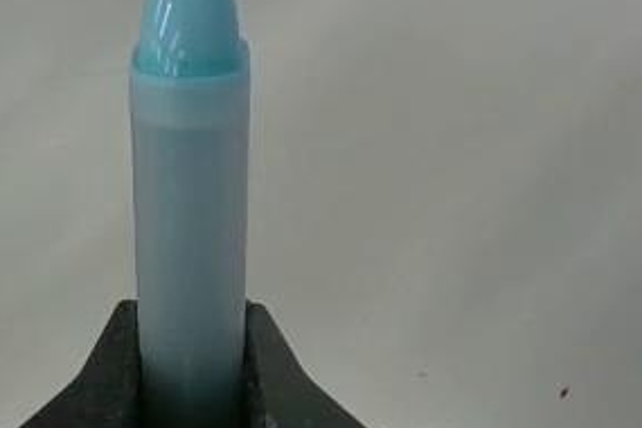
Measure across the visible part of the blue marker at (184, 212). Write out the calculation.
Real size ≈ 1.3 cm
Edge pixels: (136, 212), (246, 212)
Size in the image = 246 - 136 = 110 px
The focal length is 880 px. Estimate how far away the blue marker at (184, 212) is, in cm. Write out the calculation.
Distance = focal length × real size / size in the image = 880 × 1.3 / 110 = 10.4 cm
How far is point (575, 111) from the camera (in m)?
0.334
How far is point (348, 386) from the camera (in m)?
0.334
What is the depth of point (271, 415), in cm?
9.7
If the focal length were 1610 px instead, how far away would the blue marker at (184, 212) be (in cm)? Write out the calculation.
Distance = focal length × real size / size in the image = 1610 × 1.3 / 110 = 19.0 cm
